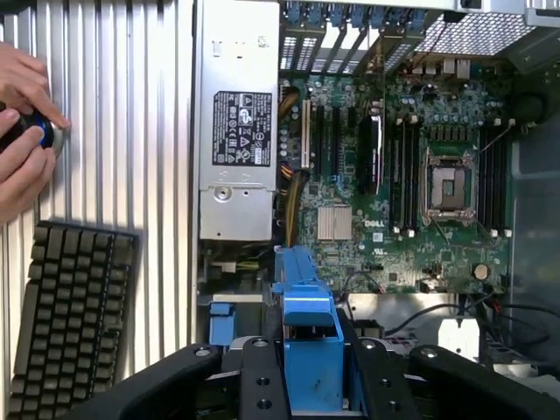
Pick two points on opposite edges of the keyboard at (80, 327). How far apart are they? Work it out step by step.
True span ≈ 11.6 cm
Edges: (23, 319), (120, 334)
Span in the image = √((120 - 23)² + (334 - 319)²) = 98 px
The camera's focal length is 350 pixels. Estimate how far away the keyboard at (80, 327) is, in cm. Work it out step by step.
Distance = focal length × true span / span in the image = 350 × 11.6 / 98 = 41.4 cm
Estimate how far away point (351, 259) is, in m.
0.459
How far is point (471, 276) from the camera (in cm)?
47.1
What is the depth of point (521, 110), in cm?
44.9
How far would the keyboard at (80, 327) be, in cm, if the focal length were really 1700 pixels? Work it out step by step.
Distance = focal length × true span / span in the image = 1700 × 11.6 / 98 = 201.2 cm
